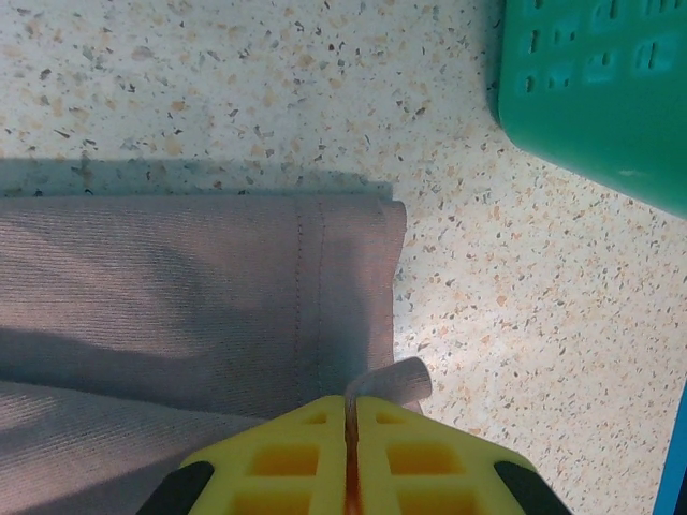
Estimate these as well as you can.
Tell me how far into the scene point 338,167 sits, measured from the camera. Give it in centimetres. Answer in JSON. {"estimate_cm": 12.4}
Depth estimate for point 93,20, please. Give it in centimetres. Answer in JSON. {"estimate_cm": 9.2}
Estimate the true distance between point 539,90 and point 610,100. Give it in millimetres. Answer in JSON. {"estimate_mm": 26}
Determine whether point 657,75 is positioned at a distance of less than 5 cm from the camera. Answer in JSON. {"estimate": false}
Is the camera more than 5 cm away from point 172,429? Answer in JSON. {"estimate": true}
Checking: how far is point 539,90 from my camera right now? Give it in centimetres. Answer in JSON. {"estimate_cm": 11.6}
